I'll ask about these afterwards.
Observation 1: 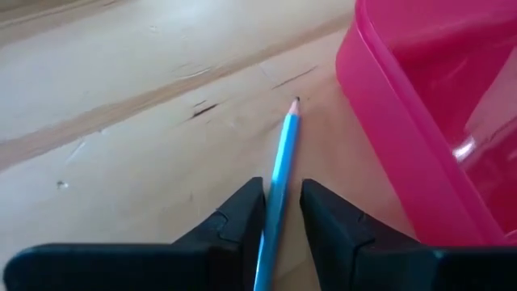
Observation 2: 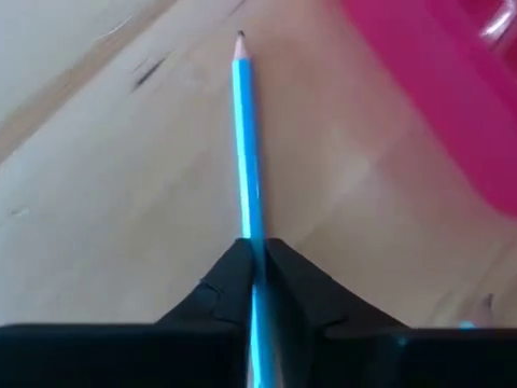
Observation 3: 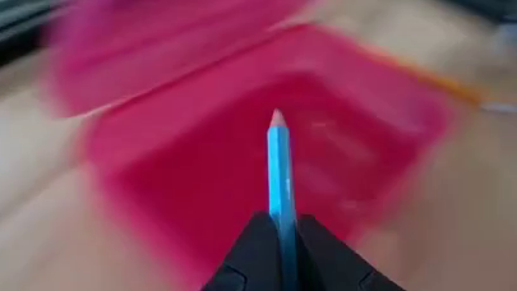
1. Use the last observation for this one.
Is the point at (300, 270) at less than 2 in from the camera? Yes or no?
No
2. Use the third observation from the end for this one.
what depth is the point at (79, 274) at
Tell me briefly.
Around 1.4 in.
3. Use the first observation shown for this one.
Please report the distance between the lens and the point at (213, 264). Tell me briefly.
1.5 in or so.
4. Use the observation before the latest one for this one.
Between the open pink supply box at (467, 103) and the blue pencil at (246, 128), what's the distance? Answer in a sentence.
I get 3.0 in.
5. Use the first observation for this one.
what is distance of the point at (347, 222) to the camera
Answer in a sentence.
It's about 2.7 in away.
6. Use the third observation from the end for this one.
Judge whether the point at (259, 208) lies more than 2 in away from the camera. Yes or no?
Yes
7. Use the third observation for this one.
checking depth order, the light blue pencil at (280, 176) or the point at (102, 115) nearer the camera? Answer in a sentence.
The light blue pencil at (280, 176) is closest.
